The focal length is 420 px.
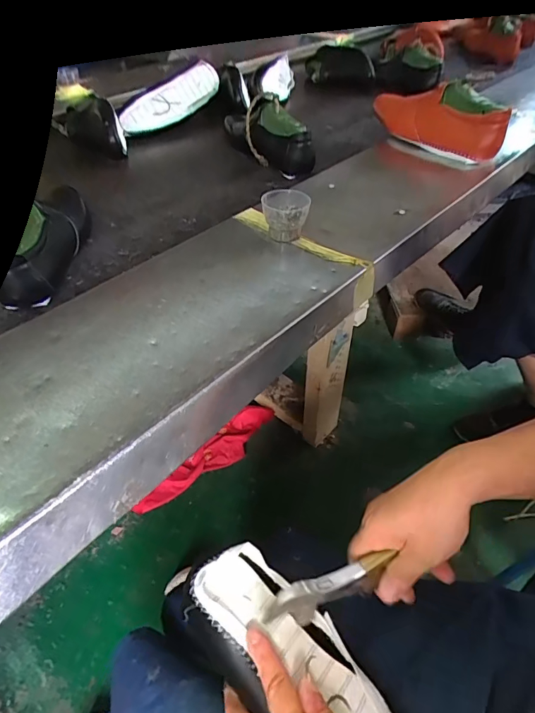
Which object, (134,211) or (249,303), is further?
(134,211)

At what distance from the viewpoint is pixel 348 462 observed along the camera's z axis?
3.717 ft

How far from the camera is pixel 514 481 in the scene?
345 mm

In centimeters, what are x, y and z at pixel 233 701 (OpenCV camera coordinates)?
(-2.8, 28.8, 35.6)

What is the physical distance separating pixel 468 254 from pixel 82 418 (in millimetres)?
1013

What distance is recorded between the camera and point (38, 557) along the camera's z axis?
31.8 cm

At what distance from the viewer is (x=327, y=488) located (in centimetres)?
110.1

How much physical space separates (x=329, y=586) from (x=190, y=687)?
0.184 m

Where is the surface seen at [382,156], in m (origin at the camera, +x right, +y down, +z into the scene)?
(0.213, -0.371, 0.784)

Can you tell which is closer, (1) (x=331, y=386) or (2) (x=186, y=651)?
(2) (x=186, y=651)

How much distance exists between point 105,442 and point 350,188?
559mm

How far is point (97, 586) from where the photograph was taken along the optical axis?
3.078 feet

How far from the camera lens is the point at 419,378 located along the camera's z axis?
51.60 inches

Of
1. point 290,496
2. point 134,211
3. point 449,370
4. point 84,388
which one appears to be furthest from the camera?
point 449,370

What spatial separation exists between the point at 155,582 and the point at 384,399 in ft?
2.519

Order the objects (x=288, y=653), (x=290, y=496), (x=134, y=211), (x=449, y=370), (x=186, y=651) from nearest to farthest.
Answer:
1. (x=288, y=653)
2. (x=186, y=651)
3. (x=134, y=211)
4. (x=290, y=496)
5. (x=449, y=370)

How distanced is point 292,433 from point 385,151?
70.6 cm

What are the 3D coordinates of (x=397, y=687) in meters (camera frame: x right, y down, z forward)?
(0.109, 0.276, 0.355)

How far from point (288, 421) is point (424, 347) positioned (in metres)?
0.591

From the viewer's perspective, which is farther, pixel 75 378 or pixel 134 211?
pixel 134 211

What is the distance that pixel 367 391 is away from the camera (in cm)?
127.4

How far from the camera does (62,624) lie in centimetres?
89.0

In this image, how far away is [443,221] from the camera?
24.93 inches
